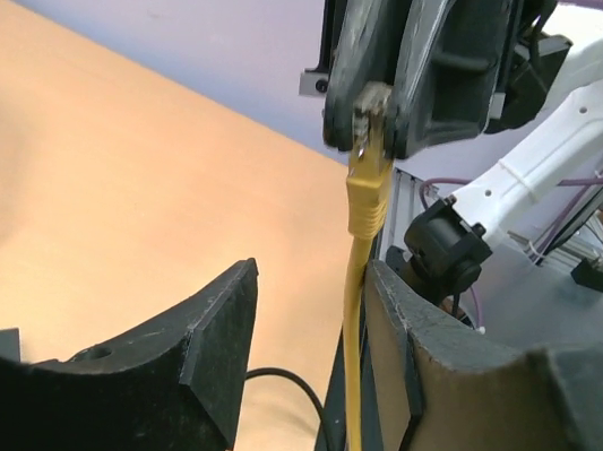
| the surface at (x=191, y=240) range from camera (centimeters) | 50.2 |
| the surface at (x=329, y=369) range from camera (centimeters) | 44.6 |
| the surface at (x=87, y=89) range from camera (centimeters) | 63.8 |
| the surface at (x=8, y=14) range from camera (centimeters) | 71.2 |
| the surface at (x=2, y=207) range from camera (centimeters) | 44.0 |
| the surface at (x=370, y=93) range from camera (centimeters) | 10.3 |
| sensor-to-surface at (x=388, y=311) distance (centimeters) | 9.7 |
| Euclidean distance the surface at (x=370, y=93) to the surface at (x=8, y=14) (centimeters) | 83.0 |
